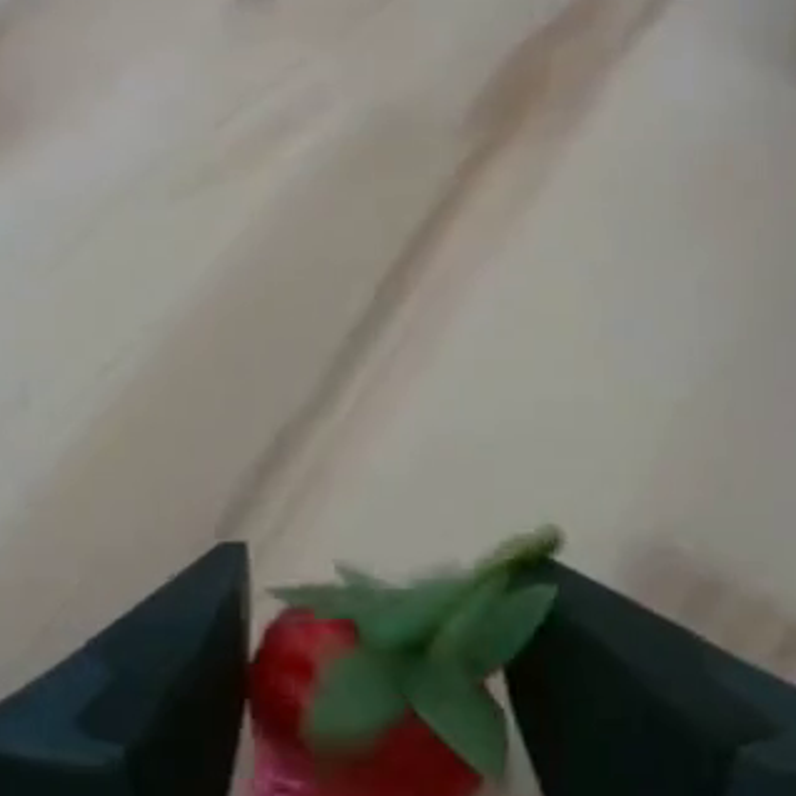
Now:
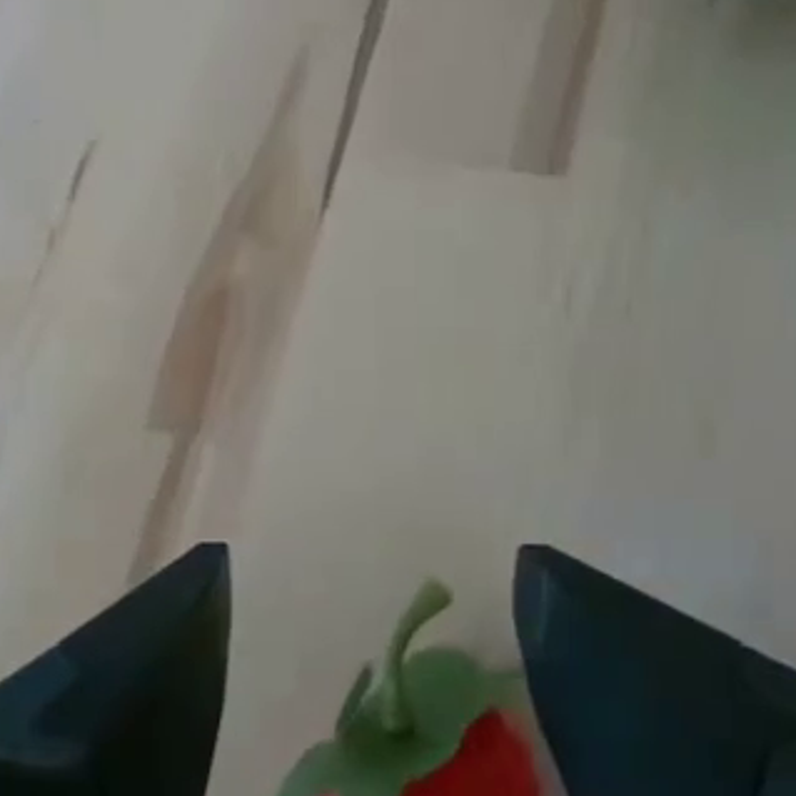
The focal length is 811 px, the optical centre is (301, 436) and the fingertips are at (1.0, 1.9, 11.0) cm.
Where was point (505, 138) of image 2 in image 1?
[783, 49]
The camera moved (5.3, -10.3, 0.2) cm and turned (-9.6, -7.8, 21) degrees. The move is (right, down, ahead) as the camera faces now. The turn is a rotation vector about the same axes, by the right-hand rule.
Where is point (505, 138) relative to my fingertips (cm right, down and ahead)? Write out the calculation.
Match in image 1: (783, 49)
Lens distortion: small
Corrected for the turn = (783, 49) rotated by (9.6, 7.8, -21) degrees = (775, -391)
Parallax in y = -391 - 138 = -529 px
Pixels from centre = -391 - 436 = -827 px
Depth = (focal length · move down - pixels from centre · move ahead) / parallax = (811 · (-10.3) - (-827) · 0.2) / (-529) = (-8353.3 - (-165.4)) / (-529) = -8187.9 / (-529) = 15.5 cm
Right of the camera = (x - centre x) · depth / focal length = (505 - 301) · 15.5 / 811 = 3.9 cm
Down from the camera = (y - centre y) · depth / focal length = (138 - 436) · 15.5 / 811 = -5.7 cm
From the fingertips = (right, down, depth) - fingertips = (3.9, -5.7, 15.5) - (1.0, 1.9, 11.0) = (2.9, -7.6, 4.5) cm
Between the fingers? no
